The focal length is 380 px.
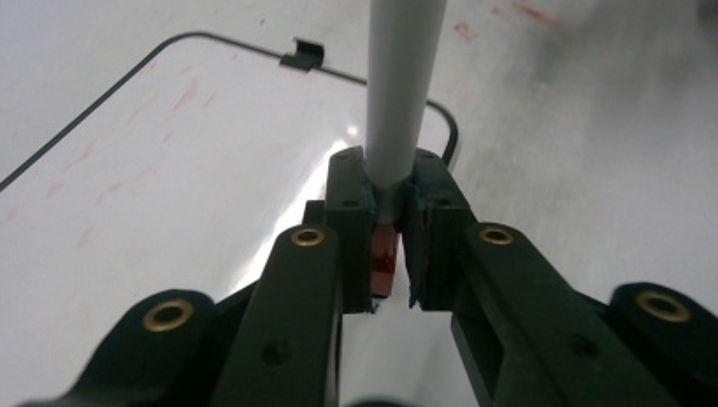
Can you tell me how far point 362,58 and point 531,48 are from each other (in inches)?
3.57

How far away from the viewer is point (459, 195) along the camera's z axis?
8.7 cm

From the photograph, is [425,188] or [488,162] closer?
[425,188]

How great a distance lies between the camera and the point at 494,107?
180 millimetres

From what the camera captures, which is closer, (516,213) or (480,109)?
(516,213)

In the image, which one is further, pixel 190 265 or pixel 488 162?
pixel 488 162

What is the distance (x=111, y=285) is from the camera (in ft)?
0.44

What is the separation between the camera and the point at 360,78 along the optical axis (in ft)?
0.63

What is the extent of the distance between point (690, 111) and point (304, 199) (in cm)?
18.5

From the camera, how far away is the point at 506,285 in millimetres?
62

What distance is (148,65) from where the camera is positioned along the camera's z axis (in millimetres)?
195

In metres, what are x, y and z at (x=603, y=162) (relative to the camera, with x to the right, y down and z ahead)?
(0.105, -0.018, 0.162)

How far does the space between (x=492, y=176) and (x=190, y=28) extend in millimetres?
184

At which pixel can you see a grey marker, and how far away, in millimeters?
(402, 74), 75 millimeters

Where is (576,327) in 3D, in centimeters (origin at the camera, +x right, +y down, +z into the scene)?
(3.1, 1.8, 5.4)

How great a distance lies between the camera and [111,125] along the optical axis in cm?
17.3

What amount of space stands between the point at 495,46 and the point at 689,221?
0.398 feet

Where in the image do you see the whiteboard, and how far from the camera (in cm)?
[165, 171], 15.9 cm

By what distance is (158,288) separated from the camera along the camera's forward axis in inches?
5.19
